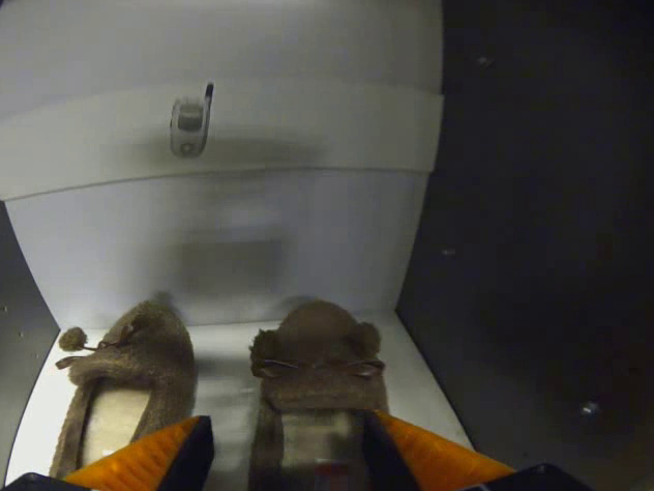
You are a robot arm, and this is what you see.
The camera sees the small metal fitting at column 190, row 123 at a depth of 7.2 in.
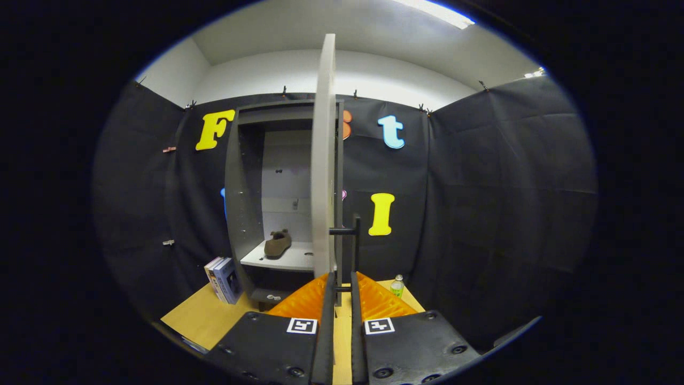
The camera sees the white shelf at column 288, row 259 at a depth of 22.6 in.
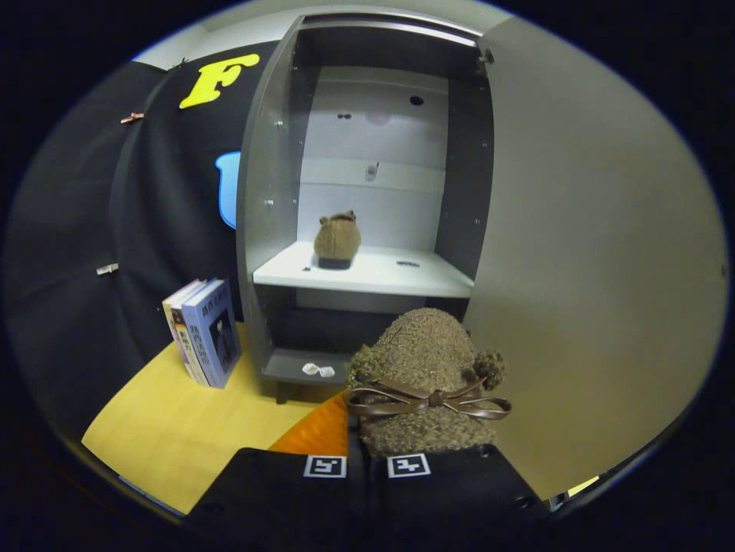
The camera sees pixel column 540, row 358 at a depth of 7.9 in.
